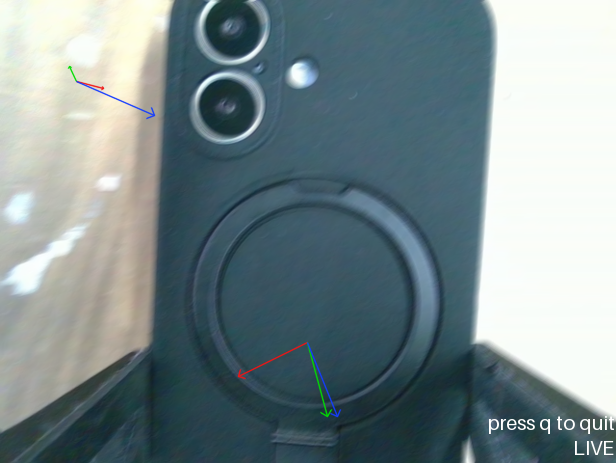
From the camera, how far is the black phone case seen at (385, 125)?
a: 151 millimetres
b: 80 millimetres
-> b
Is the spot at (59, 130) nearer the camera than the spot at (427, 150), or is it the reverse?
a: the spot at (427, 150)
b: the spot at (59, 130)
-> a
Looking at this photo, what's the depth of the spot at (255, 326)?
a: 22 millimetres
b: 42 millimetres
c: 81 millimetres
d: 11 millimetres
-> c
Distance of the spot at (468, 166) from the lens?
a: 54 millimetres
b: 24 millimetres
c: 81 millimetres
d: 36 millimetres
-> c
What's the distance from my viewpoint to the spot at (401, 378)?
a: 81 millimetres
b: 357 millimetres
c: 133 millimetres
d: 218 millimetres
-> a
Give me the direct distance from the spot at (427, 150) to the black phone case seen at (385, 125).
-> 10 millimetres
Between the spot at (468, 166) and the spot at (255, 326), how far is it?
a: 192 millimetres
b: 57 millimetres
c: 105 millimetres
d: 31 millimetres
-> b
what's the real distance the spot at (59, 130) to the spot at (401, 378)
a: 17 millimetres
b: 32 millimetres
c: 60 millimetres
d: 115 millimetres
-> d
